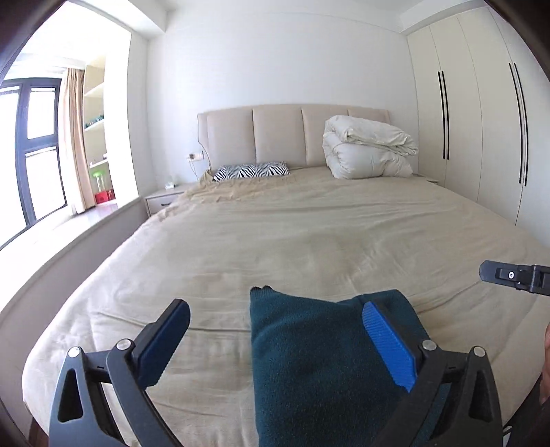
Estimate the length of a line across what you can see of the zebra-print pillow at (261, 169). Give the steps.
True span ≈ 63.3 cm
Edge pixels: (213, 174), (288, 167)
Span in the image = √((288 − 213)² + (174 − 167)²) = 75 px
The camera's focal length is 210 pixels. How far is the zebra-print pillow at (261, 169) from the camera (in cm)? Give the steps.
Depth = focal length × true span ÷ span in the image = 210 × 63.3 ÷ 75 = 177.2 cm
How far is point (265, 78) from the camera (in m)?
1.668
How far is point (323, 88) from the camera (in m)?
1.691
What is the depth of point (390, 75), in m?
1.545
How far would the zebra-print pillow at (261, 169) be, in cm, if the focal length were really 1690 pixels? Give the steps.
Depth = focal length × true span ÷ span in the image = 1690 × 63.3 ÷ 75 = 1426.4 cm
